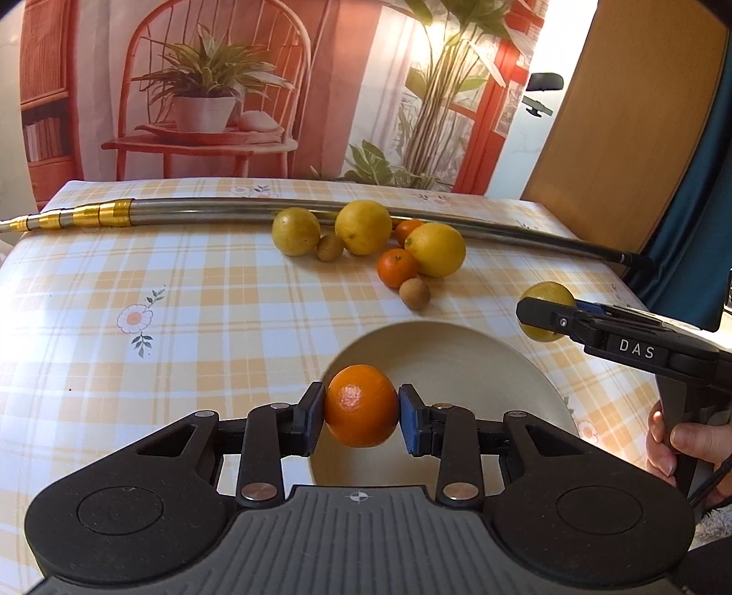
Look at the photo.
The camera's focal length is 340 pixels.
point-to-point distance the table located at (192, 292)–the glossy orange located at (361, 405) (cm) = 20.1
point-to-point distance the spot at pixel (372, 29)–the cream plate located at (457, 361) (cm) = 65.8
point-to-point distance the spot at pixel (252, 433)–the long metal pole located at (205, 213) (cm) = 30.2
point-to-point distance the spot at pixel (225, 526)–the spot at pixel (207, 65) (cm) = 75.6
